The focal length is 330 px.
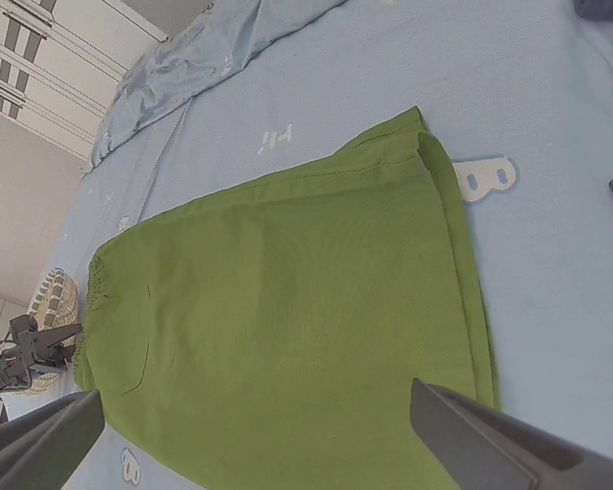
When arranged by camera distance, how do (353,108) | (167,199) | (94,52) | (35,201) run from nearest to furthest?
(353,108), (167,199), (94,52), (35,201)

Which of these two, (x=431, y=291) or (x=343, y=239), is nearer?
(x=431, y=291)

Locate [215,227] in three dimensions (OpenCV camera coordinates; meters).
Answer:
(-0.082, -0.016, 0.295)

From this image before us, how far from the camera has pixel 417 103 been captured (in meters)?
0.263

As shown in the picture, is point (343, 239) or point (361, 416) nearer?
point (361, 416)

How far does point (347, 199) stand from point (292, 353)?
11.4cm

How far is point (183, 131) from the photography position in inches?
22.76

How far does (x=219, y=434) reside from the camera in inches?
8.49

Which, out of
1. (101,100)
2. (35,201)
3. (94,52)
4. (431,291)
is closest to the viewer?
(431,291)

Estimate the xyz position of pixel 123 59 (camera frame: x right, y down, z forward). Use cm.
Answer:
(-78.7, -83.0, 120.2)

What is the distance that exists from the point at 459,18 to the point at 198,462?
43.1cm

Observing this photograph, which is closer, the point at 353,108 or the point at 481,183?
the point at 481,183

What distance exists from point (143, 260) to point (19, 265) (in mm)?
3098

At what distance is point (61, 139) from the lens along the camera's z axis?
189.4cm

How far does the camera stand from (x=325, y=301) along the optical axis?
22.9 cm

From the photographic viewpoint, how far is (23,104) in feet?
4.988

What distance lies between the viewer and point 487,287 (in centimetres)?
18.4

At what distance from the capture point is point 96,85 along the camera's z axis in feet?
4.488

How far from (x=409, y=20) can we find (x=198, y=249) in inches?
12.65

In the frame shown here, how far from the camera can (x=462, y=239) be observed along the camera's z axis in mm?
198

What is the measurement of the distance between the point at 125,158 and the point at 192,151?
0.417 meters

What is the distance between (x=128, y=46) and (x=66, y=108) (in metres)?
0.805

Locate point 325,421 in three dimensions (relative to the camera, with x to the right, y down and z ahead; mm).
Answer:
(14, 106, 190)
